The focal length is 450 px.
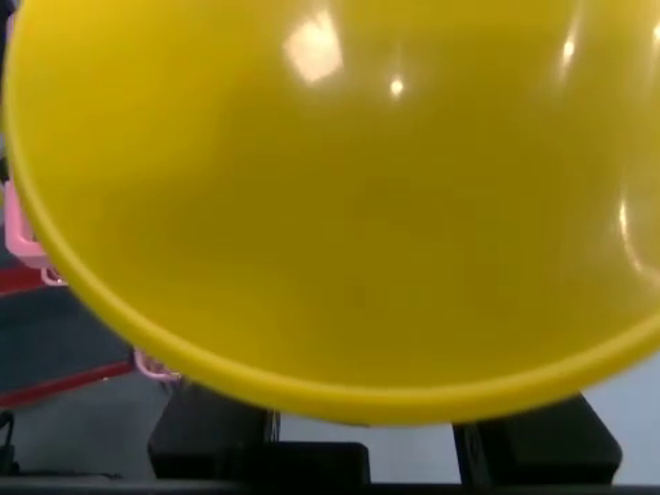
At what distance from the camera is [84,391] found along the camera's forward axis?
3.192ft

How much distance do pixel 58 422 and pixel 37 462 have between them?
8.2 cm

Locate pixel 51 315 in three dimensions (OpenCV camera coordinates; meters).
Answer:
(-0.588, 0.144, 0.932)

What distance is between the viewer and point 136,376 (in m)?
1.006

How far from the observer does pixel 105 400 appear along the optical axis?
0.977m

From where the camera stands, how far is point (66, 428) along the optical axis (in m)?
0.944

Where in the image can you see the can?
(378, 193)

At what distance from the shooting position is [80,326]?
0.939m

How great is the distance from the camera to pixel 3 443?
2.940 ft

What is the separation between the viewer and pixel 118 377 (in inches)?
39.23

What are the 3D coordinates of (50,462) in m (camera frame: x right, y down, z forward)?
(-0.583, 0.449, 0.920)

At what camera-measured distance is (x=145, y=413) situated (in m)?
0.987
